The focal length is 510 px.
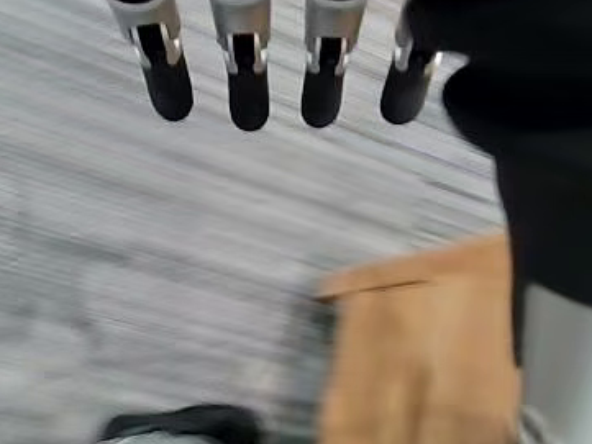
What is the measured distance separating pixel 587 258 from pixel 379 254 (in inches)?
24.35

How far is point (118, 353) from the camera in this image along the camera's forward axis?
54.9 cm

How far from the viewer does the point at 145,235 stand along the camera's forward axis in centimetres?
59.2

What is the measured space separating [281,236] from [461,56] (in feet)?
1.847

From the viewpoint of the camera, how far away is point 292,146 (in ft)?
2.246

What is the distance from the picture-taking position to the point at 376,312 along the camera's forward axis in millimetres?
579

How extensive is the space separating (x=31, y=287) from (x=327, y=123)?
1.518ft

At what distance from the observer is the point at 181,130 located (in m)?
0.639

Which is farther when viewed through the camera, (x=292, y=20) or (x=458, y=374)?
(x=292, y=20)

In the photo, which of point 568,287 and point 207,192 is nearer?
point 568,287

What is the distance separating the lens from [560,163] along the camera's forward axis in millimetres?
84

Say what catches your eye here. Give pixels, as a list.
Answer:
- wooden stand (410, 385)

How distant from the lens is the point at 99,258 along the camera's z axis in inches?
22.39

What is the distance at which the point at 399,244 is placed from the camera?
70.4 centimetres

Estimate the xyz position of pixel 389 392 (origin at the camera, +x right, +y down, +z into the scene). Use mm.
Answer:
(94, 172, 504)

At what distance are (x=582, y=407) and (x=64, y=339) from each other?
1.771ft

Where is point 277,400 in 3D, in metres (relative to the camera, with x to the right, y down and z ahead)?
(-0.022, 0.213, 0.592)

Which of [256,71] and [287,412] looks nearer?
[256,71]
